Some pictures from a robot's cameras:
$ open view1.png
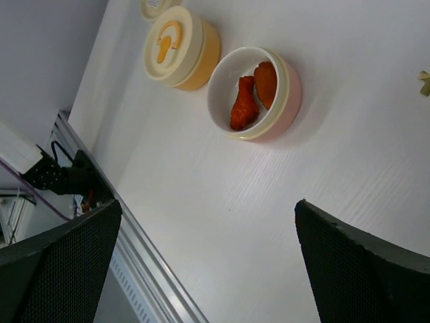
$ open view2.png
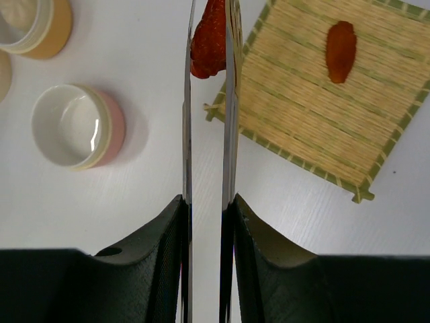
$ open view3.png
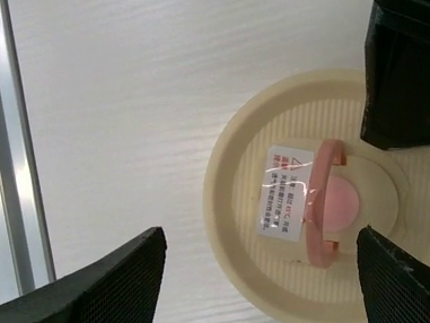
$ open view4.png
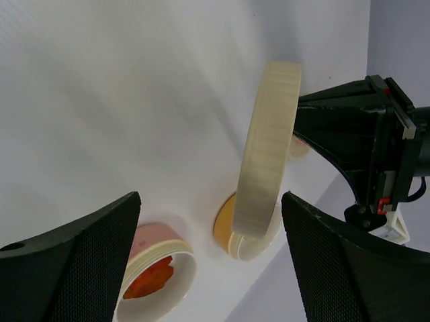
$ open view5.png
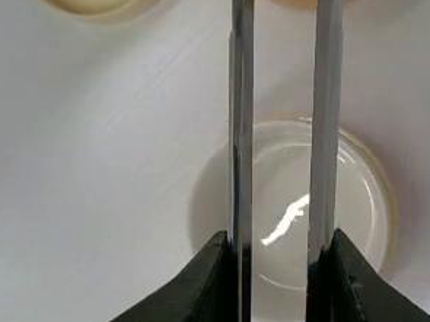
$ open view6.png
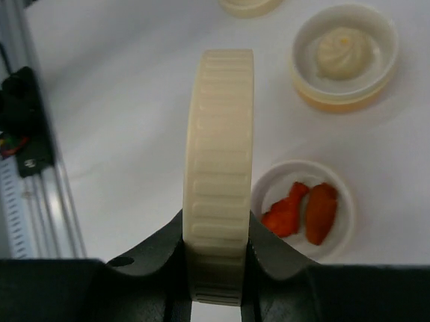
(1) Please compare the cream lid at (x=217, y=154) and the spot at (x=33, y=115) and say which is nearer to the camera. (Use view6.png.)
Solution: The cream lid at (x=217, y=154)
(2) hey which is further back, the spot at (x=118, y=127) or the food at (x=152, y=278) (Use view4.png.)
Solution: The food at (x=152, y=278)
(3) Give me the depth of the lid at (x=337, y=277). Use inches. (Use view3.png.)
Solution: 7.5in
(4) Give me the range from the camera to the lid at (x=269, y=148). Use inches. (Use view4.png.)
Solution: 5.7in
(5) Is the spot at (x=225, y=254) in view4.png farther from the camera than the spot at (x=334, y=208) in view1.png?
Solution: Yes
